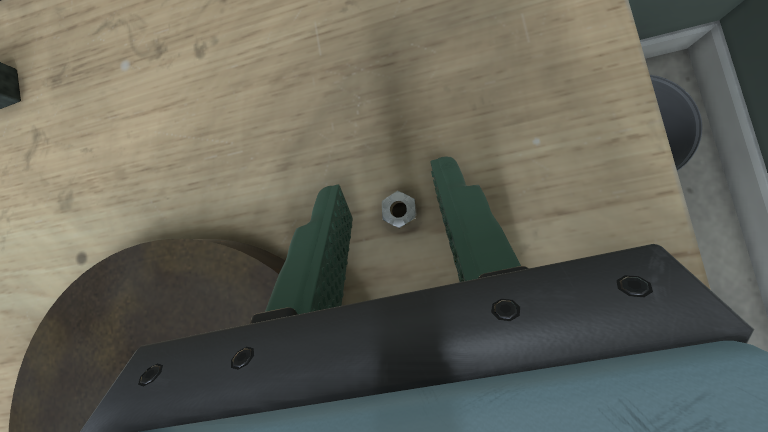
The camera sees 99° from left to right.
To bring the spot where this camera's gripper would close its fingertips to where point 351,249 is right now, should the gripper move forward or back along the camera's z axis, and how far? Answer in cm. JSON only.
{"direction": "forward", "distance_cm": 2.8}

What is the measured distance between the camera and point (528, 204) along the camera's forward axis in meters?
0.167

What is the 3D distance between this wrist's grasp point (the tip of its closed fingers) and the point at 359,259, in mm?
47

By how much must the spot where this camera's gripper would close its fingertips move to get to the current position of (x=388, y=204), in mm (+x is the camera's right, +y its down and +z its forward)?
(0, 6, 18)

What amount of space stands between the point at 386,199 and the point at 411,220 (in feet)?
0.055

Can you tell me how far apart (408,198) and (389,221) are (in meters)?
0.015

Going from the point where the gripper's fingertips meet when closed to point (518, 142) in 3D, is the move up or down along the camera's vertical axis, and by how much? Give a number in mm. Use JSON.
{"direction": "up", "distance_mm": 26}

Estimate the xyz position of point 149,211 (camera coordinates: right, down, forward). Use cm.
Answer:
(-14.3, -0.3, 20.3)

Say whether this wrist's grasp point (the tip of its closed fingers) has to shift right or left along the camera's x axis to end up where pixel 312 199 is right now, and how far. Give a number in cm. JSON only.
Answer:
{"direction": "left", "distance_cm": 4.2}

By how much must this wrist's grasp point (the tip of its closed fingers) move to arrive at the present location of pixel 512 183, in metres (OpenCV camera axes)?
(0.063, -0.005, 0.016)

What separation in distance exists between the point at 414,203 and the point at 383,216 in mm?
17

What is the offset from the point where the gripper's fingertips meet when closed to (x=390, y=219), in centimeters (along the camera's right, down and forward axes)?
(0.1, 1.3, 1.7)

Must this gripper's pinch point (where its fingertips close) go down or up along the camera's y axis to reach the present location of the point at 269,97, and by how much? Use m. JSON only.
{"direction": "up", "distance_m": 0.058}

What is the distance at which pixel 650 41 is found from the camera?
89.3 centimetres

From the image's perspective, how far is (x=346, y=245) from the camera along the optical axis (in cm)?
13.7

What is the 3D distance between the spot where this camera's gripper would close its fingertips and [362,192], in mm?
32

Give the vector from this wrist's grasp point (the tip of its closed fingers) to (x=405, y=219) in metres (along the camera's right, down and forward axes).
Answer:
(0.008, 0.013, 0.016)

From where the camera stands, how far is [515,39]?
0.572 ft

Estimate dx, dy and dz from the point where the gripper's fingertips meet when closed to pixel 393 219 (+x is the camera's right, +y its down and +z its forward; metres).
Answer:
(0.002, 0.013, 0.017)

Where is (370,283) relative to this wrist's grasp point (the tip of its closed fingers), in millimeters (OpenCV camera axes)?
(-10, 47, 24)
